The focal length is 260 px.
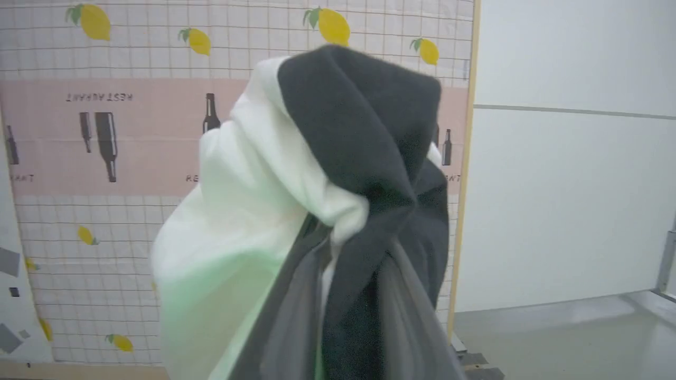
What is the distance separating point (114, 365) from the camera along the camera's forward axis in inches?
30.62

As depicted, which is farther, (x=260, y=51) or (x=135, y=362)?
(x=135, y=362)

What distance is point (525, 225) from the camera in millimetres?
997

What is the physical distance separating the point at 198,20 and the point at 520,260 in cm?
134.5

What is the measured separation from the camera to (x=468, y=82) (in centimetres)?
69.9

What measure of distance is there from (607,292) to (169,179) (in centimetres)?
164.7

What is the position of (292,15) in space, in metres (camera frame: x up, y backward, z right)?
(0.394, -0.606, -0.106)

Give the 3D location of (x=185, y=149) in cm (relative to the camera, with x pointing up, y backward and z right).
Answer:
(8.2, -66.1, -39.4)

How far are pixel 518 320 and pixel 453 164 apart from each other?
873 millimetres

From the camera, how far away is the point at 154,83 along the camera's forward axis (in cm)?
61.0

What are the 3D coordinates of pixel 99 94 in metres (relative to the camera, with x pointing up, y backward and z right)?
(0.210, -0.602, -0.577)

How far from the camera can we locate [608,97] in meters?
0.832

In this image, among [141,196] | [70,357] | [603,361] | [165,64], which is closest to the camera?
[165,64]

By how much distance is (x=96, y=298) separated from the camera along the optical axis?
0.734 meters

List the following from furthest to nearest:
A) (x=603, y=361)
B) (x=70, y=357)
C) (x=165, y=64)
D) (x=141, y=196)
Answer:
(x=603, y=361)
(x=70, y=357)
(x=141, y=196)
(x=165, y=64)

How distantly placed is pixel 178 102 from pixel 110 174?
25.0 cm

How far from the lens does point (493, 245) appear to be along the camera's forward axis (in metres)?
0.999

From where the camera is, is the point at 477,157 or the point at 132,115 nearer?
the point at 132,115

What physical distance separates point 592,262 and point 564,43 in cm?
83.7

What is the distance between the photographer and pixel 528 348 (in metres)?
0.986

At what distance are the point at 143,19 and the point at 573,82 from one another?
1.254 m

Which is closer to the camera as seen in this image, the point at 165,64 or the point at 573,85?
the point at 165,64

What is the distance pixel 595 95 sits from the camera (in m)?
0.829
